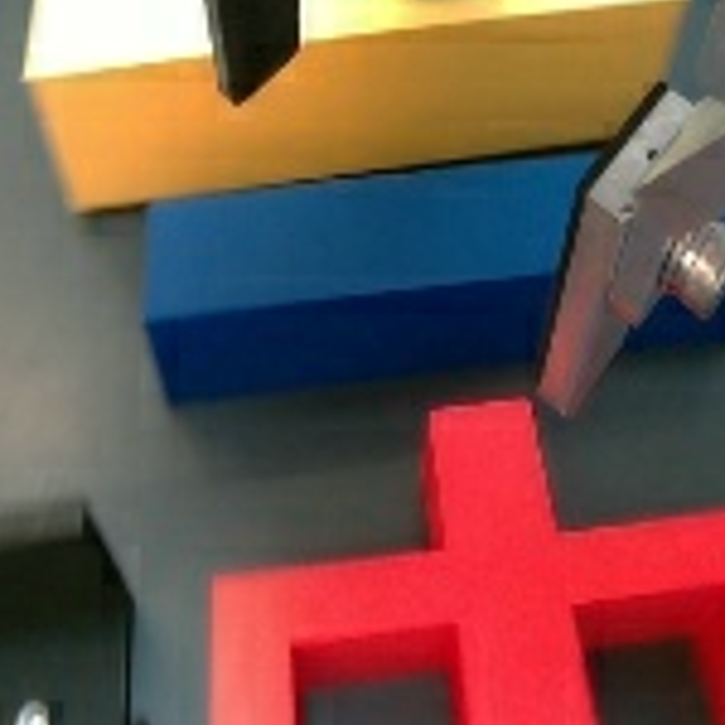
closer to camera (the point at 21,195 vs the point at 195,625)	the point at 195,625
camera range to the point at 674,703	213 mm
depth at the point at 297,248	238 mm
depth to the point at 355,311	235 mm
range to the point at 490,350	256 mm
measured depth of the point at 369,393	258 mm
